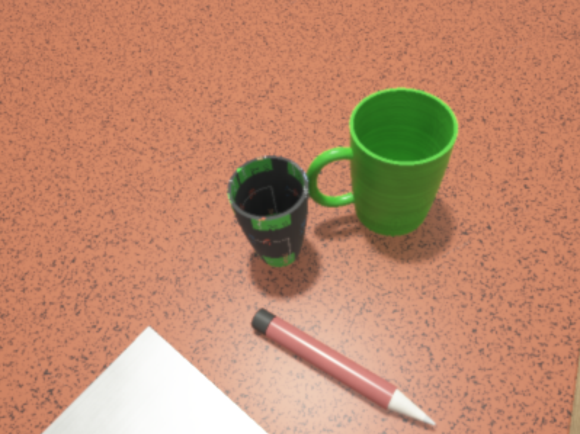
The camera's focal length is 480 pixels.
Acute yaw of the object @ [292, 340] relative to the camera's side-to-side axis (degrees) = 33°
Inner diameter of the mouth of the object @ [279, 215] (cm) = 5.5 centimetres
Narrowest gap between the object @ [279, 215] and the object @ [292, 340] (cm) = 4.0 centimetres
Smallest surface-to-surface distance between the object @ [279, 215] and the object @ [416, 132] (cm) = 0.7 centimetres
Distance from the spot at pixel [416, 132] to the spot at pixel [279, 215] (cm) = 15.1 centimetres
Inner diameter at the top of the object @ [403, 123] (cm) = 7.4 centimetres
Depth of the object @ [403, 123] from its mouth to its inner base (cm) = 10.1 centimetres
